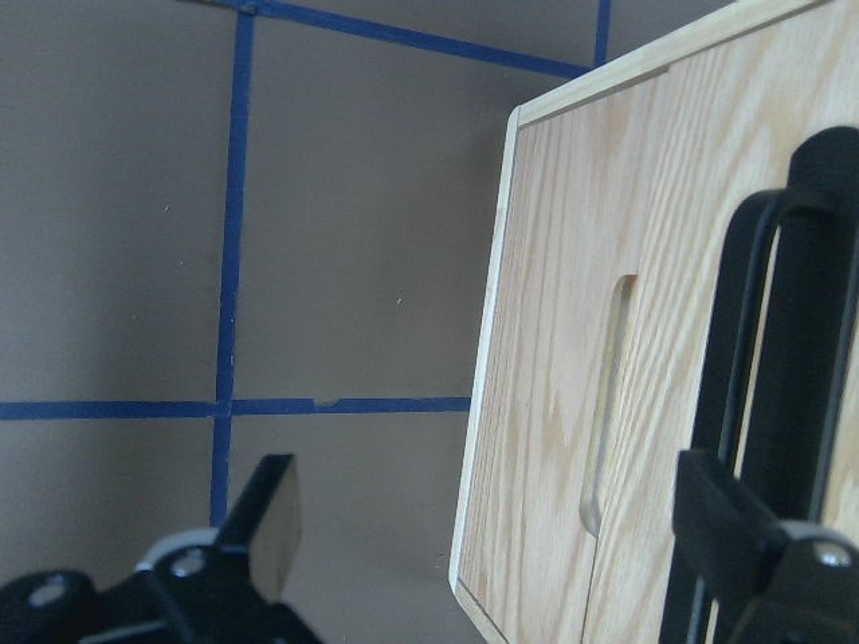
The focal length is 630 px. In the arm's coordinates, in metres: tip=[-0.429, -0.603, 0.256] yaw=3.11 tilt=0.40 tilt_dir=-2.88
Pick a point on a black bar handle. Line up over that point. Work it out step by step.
Black bar handle: pixel (819, 337)
Going straight down, the gripper lands at: (317, 347)
Gap right in the image ≈ 0.098 m
Gap up in the image ≈ 0.030 m
Image right, in the arm's axes = (cos(yaw), sin(yaw)) = (cos(3.11), sin(3.11)) = (-1.000, 0.032)
Image up, in the arm's axes = (-sin(yaw), cos(yaw)) = (-0.032, -1.000)
Move = gap right * image right + gap up * image up = 0.098 * (-1.000, 0.032) + 0.030 * (-0.032, -1.000) = (-0.099, -0.027) m
Target = tip + move = (-0.429, -0.603) + (-0.099, -0.027) = (-0.528, -0.630) m
Distance to move = sqrt((-0.099)^2 + (-0.027)^2) = 0.103 m
Already lined up (within 0.02 m)? 0.103 >= 0.02, so no
